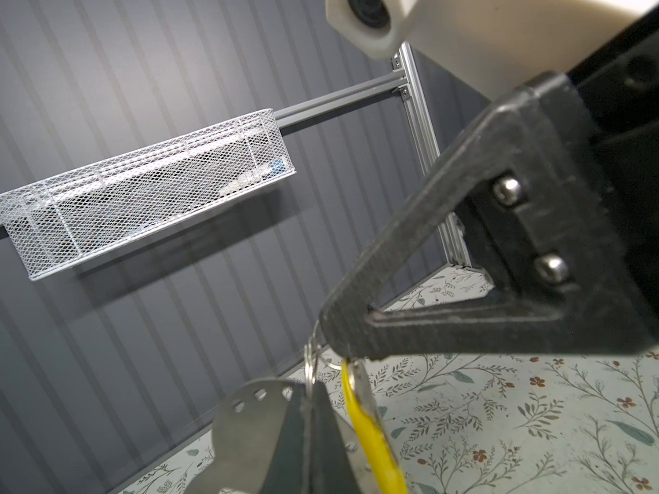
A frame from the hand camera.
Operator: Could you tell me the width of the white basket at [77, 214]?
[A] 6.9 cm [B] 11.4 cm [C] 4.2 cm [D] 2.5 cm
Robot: B
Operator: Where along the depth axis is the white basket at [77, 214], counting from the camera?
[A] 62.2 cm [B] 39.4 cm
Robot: B
